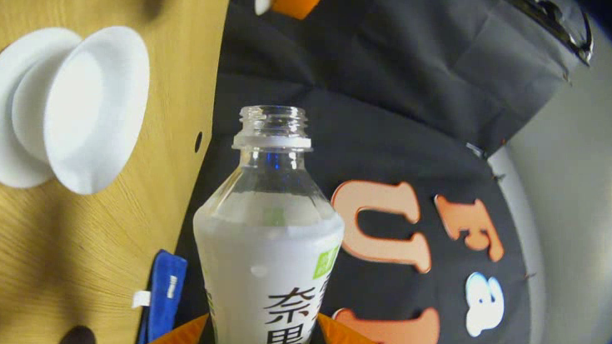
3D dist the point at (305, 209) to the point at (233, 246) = 2.7 centimeters
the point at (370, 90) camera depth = 91.3 centimeters
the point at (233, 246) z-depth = 7.4 centimeters
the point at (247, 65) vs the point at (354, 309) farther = the point at (247, 65)
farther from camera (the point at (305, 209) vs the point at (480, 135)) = the point at (480, 135)
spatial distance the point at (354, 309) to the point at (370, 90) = 79.2 centimeters
